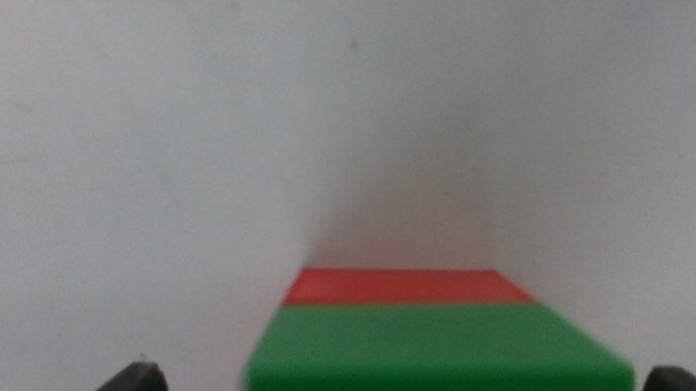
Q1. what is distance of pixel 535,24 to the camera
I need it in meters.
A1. 0.19 m

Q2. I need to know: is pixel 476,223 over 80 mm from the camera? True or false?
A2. true

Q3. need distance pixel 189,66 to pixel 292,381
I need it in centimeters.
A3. 10 cm

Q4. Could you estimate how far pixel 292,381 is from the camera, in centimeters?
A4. 11 cm

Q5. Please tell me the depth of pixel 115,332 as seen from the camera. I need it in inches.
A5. 8 in

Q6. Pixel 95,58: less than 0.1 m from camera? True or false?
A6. false

